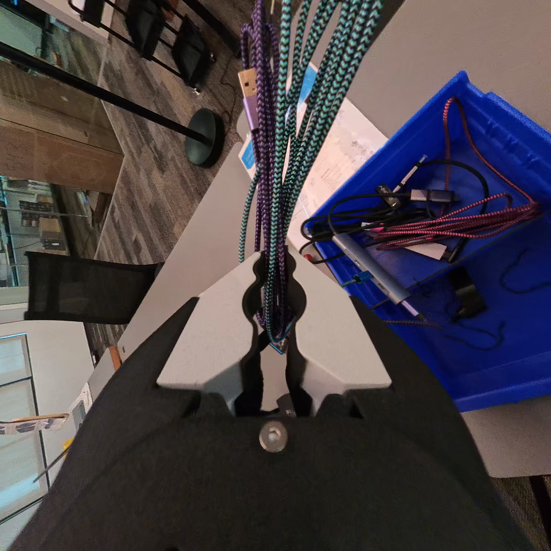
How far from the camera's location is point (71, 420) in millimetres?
3351

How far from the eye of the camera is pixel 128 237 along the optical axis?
273.1 cm

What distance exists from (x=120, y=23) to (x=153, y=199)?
2.00m

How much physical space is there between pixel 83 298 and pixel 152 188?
154.5cm

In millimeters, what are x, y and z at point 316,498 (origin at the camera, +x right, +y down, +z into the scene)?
(7, 40, 41)

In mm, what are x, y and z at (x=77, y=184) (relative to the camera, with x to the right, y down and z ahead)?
(-2240, -1033, 2614)

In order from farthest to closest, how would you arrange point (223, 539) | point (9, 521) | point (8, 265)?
point (8, 265) → point (9, 521) → point (223, 539)

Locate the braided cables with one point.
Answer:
[278, 190]

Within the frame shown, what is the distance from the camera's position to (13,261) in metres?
3.63

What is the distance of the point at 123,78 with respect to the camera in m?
2.52

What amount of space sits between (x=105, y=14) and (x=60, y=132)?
1.47 m

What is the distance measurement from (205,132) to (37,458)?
444.1cm

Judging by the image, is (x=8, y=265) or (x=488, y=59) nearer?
(x=488, y=59)

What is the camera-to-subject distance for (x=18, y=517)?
265.7 centimetres

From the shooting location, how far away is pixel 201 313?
8.6 centimetres

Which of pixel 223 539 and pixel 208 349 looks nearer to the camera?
pixel 223 539

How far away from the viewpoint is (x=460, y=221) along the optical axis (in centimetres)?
26.8

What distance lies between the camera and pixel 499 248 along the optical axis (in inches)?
10.80
